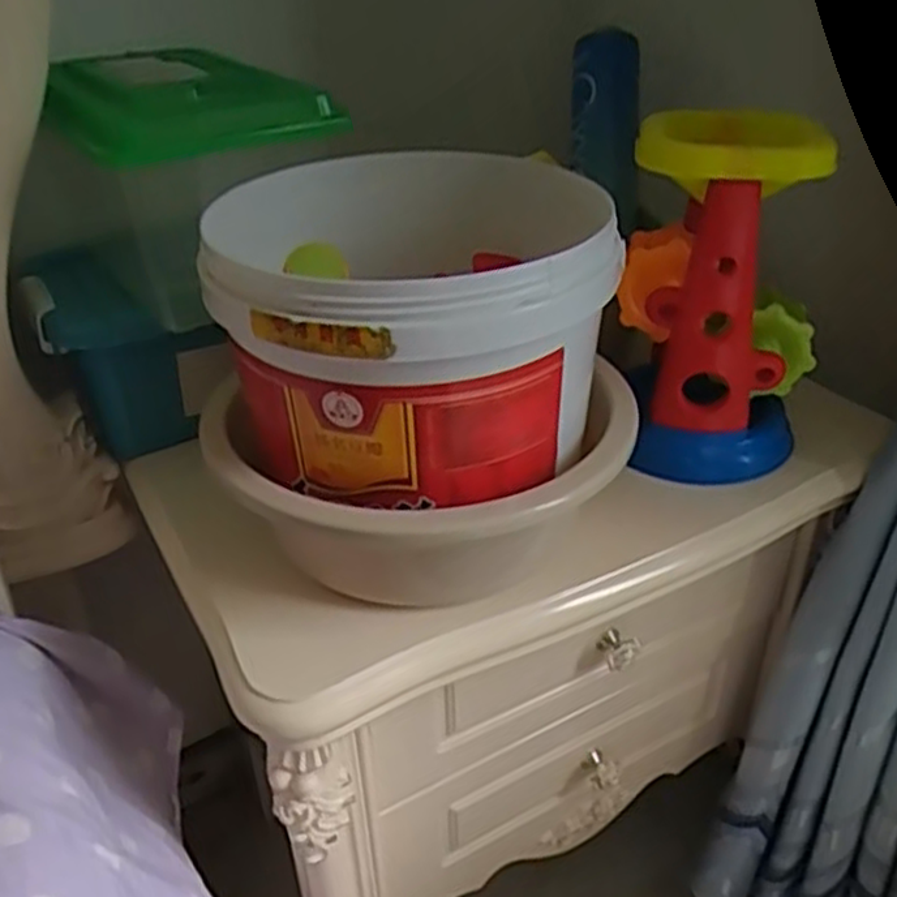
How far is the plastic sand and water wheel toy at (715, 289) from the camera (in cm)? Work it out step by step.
Edge pixels: (741, 110), (693, 485)
True span: about 27.3 cm
Span in pixels = sqrt((741 - 693)^2 + (485 - 110)^2) = 378 px
Focal length: about 860 px
Distance from the camera = focal length * true span / span in pixels = 860 * 27.3 / 378 = 62.1 cm
